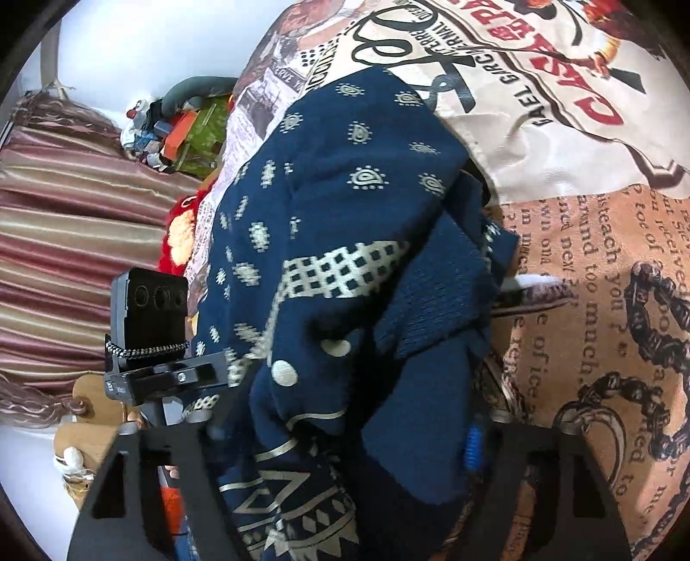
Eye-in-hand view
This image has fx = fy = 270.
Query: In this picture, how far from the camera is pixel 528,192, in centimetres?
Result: 10.2 centimetres, roughly.
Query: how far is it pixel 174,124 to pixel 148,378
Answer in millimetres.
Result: About 1591 millimetres apart.
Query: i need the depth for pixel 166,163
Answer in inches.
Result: Depth: 48.1 inches.
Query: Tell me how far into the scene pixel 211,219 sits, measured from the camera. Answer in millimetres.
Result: Looks like 458 millimetres.
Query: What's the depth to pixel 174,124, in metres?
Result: Pixel 174,124 sits about 1.023 metres away.
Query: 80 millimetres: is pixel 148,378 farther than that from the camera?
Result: Yes.
